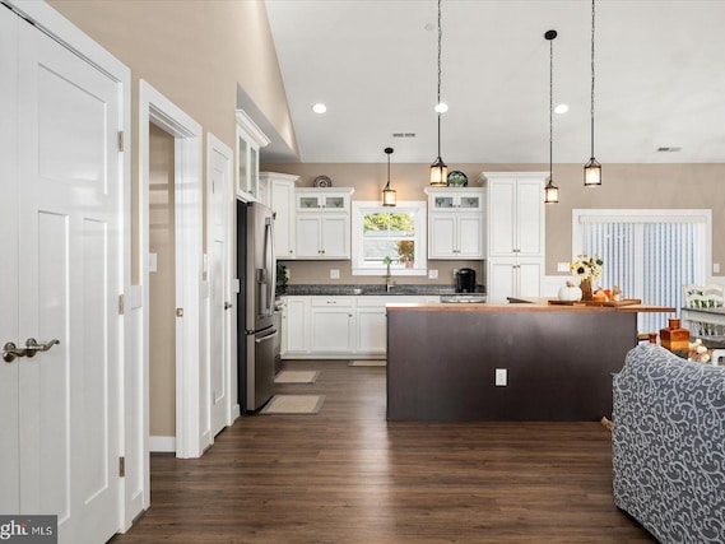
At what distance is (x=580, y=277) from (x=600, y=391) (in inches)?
38.2

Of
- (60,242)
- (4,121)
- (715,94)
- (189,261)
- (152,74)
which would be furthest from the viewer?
(715,94)

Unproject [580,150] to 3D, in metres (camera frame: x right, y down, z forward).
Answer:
(2.98, -1.65, 6.88)

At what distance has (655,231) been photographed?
7165 mm

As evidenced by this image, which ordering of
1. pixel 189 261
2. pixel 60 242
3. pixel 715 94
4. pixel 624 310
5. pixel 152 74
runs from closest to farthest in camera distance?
pixel 60 242, pixel 152 74, pixel 189 261, pixel 624 310, pixel 715 94

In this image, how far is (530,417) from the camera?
4083 millimetres

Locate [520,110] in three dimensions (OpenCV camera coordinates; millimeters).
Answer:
(1946, -1990, 6215)

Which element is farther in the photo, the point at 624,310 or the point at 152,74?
the point at 624,310

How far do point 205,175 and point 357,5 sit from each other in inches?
103

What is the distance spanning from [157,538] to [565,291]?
11.5ft

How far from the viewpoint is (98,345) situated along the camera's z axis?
7.32 ft

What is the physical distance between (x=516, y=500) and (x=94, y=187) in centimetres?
249

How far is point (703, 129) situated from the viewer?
21.1ft

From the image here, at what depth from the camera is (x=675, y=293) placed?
7.21 meters

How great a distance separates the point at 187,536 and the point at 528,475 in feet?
6.05

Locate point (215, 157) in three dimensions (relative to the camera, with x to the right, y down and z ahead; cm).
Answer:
(-105, -83, 371)

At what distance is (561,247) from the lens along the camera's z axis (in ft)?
23.4

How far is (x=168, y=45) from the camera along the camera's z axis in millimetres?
2879

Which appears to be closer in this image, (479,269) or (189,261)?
(189,261)

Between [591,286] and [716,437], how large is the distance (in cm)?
276

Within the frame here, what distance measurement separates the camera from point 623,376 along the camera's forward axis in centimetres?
242

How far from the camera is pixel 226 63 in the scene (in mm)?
3880

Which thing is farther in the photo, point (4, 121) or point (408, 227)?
point (408, 227)
